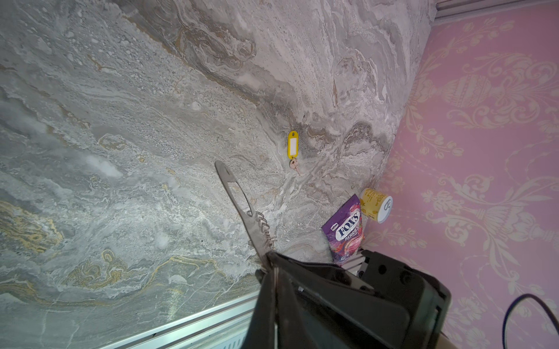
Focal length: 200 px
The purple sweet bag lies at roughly 20 inches from the camera.
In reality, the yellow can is 3 inches wide.
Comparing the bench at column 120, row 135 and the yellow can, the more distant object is the yellow can.
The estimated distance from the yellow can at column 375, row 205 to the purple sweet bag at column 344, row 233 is 4 inches.
